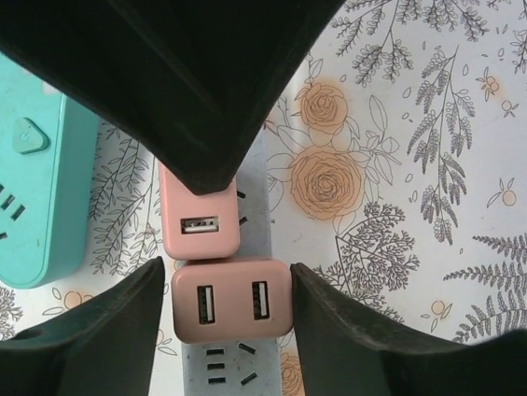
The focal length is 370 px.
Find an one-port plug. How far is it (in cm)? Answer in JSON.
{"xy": [201, 224], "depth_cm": 12.2}
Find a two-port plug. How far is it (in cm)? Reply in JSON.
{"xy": [231, 298], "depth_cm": 12.0}
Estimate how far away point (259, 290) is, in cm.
12.1
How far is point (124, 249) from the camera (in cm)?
19.2
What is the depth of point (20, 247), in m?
0.157
